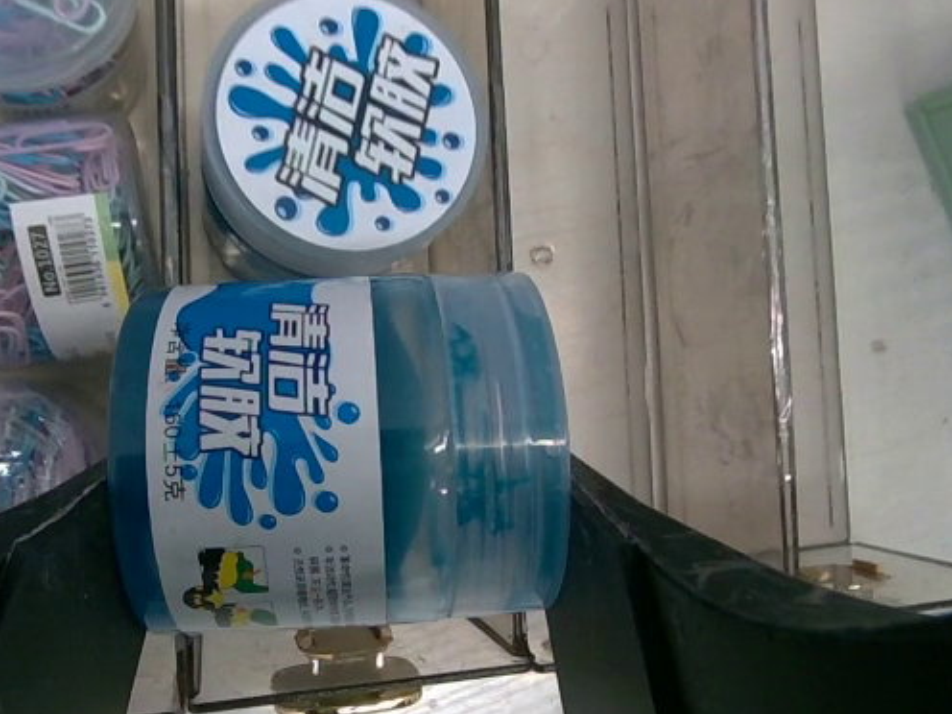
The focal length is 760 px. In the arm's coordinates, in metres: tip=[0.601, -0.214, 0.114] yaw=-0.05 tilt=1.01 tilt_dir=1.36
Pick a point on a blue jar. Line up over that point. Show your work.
Blue jar: at (334, 455)
Spot straight below the gripper: (350, 460)
Offset right in the picture ~ -0.011 m
Offset up in the picture ~ 0.000 m
Picture right, in the arm's axes = (cos(yaw), sin(yaw)) = (cos(-0.05), sin(-0.05)) = (0.999, -0.050)
Picture up, in the arm's axes = (-sin(yaw), cos(yaw)) = (0.050, 0.999)
Move = offset right * picture right + offset up * picture up = -0.011 * (0.999, -0.050) + 0.000 * (0.050, 0.999) = (-0.011, 0.001) m
Goal = tip + move = (0.601, -0.214) + (-0.011, 0.001) = (0.590, -0.213) m
Distance to move = sqrt((-0.011)**2 + 0.001**2) = 0.011 m
Lined up before the move (within 0.02 m)? 0.011 < 0.02, so yes
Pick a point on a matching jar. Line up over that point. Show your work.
Matching jar: at (344, 129)
Spot straight below the gripper: (350, 460)
Offset right in the picture ~ 0.000 m
Offset up in the picture ~ 0.072 m
Picture right, in the arm's axes = (cos(yaw), sin(yaw)) = (cos(-0.05), sin(-0.05)) = (0.999, -0.050)
Picture up, in the arm's axes = (-sin(yaw), cos(yaw)) = (0.050, 0.999)
Move = offset right * picture right + offset up * picture up = 0.000 * (0.999, -0.050) + 0.072 * (0.050, 0.999) = (0.004, 0.072) m
Goal = tip + move = (0.601, -0.214) + (0.004, 0.072) = (0.605, -0.142) m
Distance to move = sqrt(0.004**2 + 0.072**2) = 0.072 m
Lined up before the move (within 0.02 m)? 0.072 >= 0.02, so no
